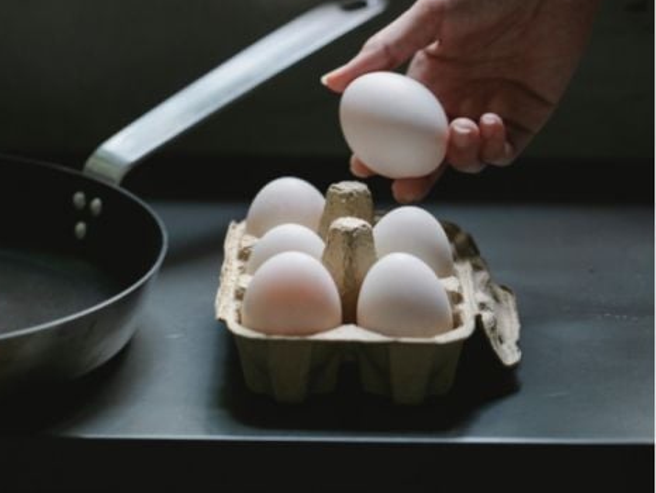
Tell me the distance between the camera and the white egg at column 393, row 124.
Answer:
99.9 cm.
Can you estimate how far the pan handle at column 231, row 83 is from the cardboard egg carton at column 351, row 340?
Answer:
22.1 cm.
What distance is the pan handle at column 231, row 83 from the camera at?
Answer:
110.4 cm.
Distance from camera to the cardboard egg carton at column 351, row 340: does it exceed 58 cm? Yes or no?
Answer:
Yes.
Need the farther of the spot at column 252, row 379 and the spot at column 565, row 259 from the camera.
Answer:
The spot at column 565, row 259.
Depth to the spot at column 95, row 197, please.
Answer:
111.7 cm.
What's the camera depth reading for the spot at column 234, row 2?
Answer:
123.7 cm.
